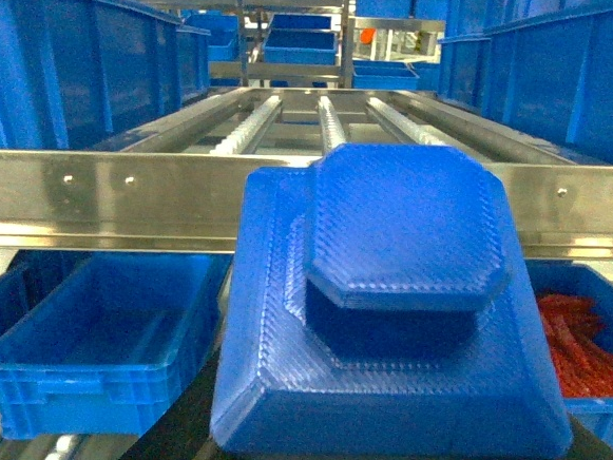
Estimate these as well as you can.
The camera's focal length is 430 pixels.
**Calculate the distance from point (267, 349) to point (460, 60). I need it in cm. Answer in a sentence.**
A straight line from point (267, 349) to point (460, 60) would be 112.3 cm long.

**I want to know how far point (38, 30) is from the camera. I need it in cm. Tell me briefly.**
The photo places point (38, 30) at a depth of 39.3 cm.

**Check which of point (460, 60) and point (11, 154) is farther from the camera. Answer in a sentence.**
Of point (460, 60) and point (11, 154), the one with the larger depth is point (460, 60).

